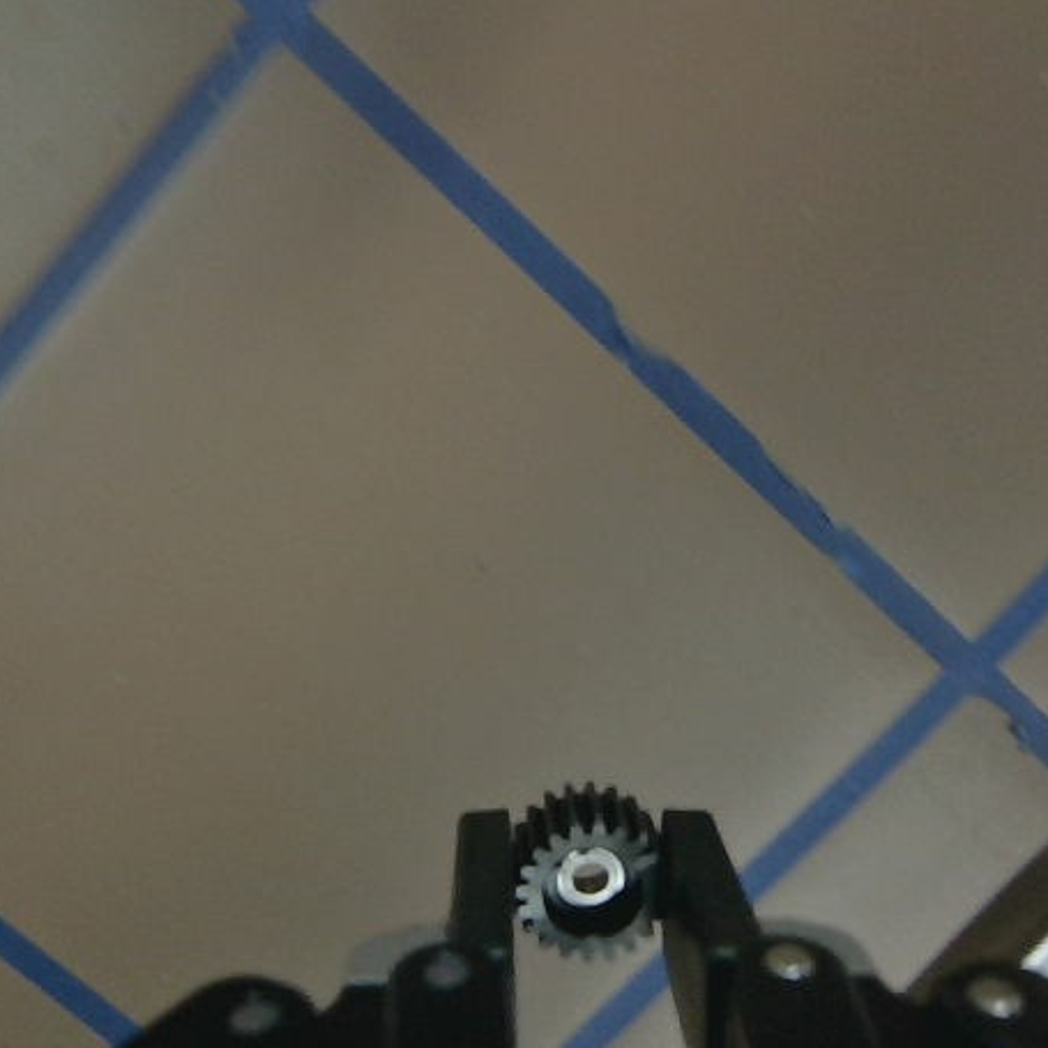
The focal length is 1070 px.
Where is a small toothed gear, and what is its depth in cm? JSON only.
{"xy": [586, 846], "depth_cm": 14.5}
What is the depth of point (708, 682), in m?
0.285
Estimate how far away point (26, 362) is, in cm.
27.4
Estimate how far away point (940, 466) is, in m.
0.275
